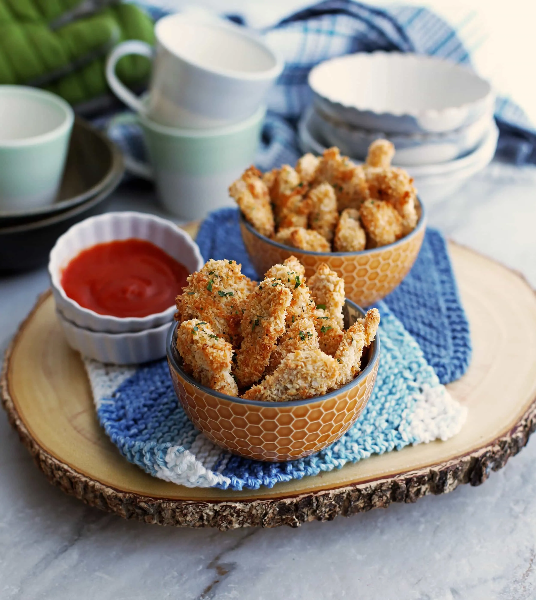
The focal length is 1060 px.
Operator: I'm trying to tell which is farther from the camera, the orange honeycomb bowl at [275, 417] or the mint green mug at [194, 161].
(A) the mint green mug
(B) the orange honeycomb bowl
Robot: (A) the mint green mug
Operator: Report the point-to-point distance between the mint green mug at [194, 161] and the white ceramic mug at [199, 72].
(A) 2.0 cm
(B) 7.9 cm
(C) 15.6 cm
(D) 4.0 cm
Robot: (B) 7.9 cm
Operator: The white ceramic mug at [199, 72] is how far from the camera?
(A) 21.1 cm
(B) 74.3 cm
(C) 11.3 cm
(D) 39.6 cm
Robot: (B) 74.3 cm
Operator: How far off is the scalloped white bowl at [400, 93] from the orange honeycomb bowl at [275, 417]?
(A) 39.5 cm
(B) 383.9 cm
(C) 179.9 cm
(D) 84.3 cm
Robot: (A) 39.5 cm
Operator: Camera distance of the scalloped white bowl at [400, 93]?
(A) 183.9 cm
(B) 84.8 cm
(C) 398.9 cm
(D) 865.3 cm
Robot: (B) 84.8 cm
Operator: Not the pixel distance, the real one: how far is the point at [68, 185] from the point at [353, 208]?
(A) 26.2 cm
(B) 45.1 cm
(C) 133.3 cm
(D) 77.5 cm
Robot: (A) 26.2 cm
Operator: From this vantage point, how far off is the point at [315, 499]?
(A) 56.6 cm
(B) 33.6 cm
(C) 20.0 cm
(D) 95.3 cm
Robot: (A) 56.6 cm
